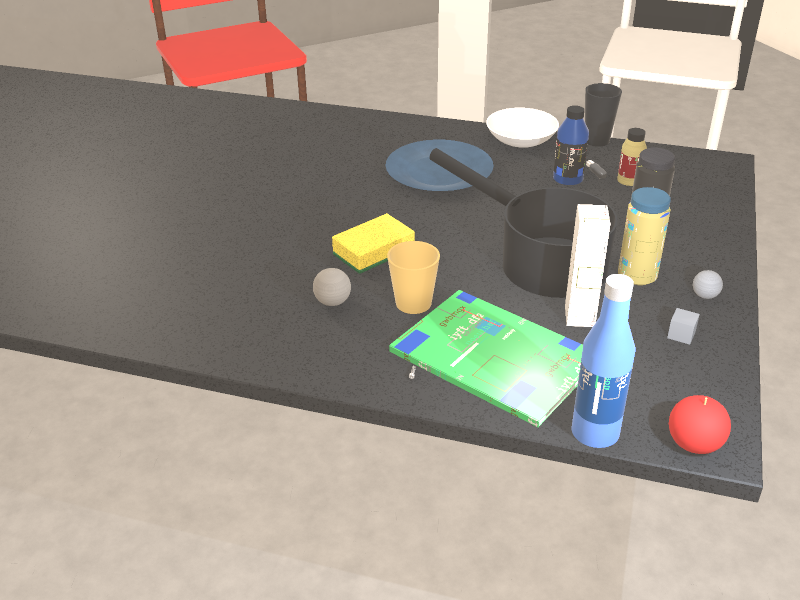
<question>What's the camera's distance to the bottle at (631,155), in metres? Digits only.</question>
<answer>1.61</answer>
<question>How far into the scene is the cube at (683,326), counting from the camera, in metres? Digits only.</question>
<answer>1.27</answer>
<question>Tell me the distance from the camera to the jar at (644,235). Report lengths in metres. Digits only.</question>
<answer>1.34</answer>
